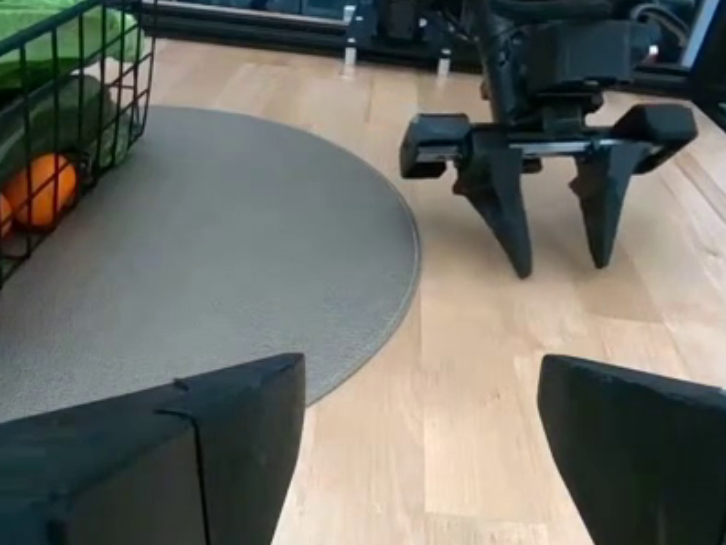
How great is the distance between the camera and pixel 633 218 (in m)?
0.47

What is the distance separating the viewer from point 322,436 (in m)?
0.27

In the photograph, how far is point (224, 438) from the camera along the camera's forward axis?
7.0cm

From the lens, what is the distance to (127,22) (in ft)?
1.34

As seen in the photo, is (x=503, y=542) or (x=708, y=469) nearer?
(x=708, y=469)

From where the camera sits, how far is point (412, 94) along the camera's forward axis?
2.167 ft

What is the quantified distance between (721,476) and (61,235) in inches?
15.27

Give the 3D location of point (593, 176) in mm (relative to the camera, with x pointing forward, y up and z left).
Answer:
(393, 64, -154)

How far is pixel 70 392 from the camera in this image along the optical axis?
10.71 inches

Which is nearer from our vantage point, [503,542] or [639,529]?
[639,529]

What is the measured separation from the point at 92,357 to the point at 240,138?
0.28 meters

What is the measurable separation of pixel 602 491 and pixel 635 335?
11.38 inches

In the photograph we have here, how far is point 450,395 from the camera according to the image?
11.59 inches

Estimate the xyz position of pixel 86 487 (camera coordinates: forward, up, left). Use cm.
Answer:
(4.4, -1.6, 2.1)

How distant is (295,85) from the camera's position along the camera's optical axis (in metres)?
0.65

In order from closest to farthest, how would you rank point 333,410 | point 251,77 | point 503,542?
point 503,542
point 333,410
point 251,77

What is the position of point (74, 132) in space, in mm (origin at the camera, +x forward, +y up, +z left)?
(386, 91, 187)

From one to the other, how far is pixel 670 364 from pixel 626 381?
28.4 centimetres

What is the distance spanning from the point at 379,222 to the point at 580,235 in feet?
0.51

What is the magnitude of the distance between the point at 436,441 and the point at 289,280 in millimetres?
138

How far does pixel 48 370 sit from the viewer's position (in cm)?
28.3

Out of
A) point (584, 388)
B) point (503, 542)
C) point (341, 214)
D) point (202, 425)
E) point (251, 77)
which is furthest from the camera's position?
point (251, 77)

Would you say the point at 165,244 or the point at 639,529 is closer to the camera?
the point at 639,529
